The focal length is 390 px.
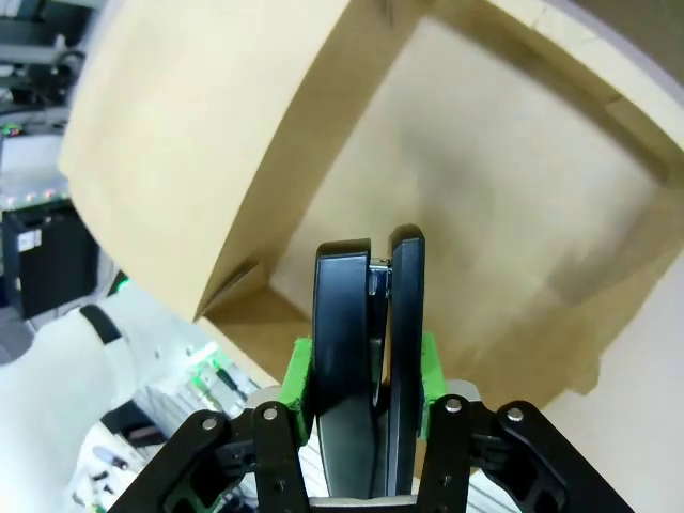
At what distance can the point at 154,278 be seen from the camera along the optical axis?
22.1 centimetres

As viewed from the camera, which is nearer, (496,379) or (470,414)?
(470,414)

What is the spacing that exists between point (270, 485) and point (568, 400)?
0.15 m

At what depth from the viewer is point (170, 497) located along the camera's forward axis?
0.07 m

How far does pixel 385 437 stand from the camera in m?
0.12

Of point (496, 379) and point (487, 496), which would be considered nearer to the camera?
point (496, 379)

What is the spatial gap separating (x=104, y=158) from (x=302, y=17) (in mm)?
164

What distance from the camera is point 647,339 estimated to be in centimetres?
20.0

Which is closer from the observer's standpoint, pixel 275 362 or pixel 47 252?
pixel 275 362

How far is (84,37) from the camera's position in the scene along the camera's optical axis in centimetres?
129.5

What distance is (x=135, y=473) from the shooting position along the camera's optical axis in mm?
563

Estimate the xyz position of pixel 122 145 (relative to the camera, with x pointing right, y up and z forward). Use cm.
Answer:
(-13.9, 7.5, 21.2)

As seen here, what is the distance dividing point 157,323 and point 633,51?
48.7 centimetres

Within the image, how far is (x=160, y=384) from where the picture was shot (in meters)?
0.43

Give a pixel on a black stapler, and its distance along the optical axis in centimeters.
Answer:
(362,342), 12.0 centimeters

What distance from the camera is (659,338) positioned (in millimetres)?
196

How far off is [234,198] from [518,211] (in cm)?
16.2

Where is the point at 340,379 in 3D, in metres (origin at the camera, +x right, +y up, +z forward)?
(0.000, -0.038, 0.123)
